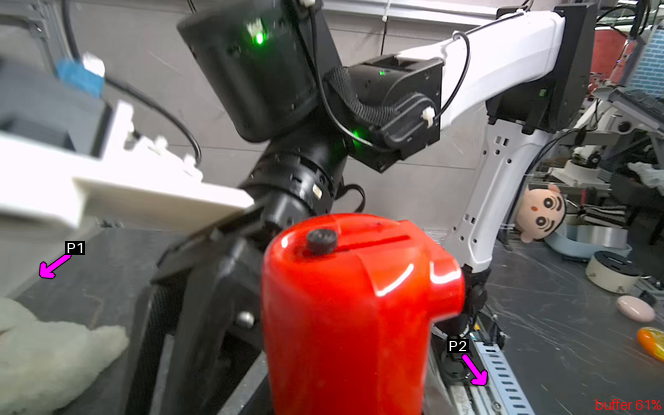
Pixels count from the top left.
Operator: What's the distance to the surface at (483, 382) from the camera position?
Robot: 423 millimetres.
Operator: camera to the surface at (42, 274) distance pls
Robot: 580 millimetres.
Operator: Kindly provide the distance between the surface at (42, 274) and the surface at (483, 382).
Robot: 814 millimetres.
